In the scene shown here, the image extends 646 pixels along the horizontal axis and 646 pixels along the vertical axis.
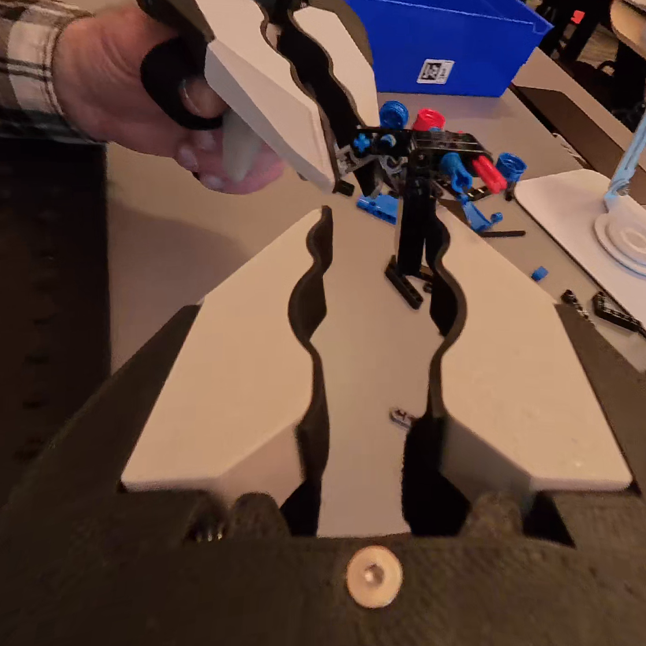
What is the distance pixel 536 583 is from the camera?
0.05m

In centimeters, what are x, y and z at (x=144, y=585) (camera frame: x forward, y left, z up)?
(5.6, 1.7, -2.6)

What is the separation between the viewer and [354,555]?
56 millimetres

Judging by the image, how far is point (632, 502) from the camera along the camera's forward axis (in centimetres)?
6.0

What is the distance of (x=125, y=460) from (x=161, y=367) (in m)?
0.02

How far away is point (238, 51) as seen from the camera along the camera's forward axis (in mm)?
147

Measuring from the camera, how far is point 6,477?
0.21 metres

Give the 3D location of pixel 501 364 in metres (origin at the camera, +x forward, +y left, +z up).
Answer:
(0.079, -0.032, -0.006)

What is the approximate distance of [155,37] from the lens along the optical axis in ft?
0.63

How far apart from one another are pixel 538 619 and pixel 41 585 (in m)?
0.05

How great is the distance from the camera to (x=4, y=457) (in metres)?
0.21

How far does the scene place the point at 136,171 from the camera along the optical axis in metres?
0.34

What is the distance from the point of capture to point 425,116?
455mm

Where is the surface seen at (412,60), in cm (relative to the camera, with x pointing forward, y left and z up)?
(46.4, -10.1, 29.2)

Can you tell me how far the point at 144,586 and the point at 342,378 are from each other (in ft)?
0.75
